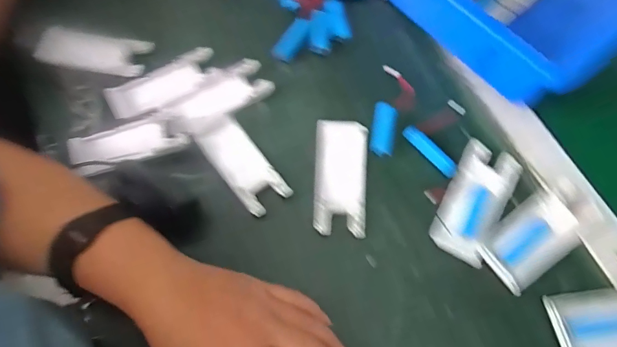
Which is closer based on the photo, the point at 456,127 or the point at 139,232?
the point at 139,232

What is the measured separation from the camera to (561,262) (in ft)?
1.09

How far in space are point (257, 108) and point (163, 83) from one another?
0.319 ft

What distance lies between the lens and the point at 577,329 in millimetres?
310

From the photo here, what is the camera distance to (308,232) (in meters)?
0.35

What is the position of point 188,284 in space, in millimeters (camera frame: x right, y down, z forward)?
(-85, 79, 281)

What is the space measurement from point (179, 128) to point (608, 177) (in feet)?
1.81

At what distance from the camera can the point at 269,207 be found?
356 millimetres

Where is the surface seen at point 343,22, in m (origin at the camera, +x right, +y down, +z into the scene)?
(0.037, -0.160, 0.423)

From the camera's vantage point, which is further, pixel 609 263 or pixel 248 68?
pixel 248 68

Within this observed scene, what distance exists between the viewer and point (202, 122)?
0.39m

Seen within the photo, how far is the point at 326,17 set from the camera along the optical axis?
1.383 feet

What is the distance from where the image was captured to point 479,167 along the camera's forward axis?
365 mm

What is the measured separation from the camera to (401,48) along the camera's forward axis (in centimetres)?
40.5

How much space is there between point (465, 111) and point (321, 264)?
199mm

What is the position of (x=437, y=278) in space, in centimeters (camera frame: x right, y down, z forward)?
(10.8, 8.7, 33.3)

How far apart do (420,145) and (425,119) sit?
0.095 ft

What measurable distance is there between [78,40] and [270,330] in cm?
35.9

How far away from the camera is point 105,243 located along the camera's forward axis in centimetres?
28.2

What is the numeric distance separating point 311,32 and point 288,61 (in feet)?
0.13

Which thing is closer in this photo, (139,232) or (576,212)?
(139,232)

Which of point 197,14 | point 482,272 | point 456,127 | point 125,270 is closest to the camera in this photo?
point 125,270

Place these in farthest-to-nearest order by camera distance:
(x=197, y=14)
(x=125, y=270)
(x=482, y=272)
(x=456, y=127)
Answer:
(x=197, y=14)
(x=456, y=127)
(x=482, y=272)
(x=125, y=270)
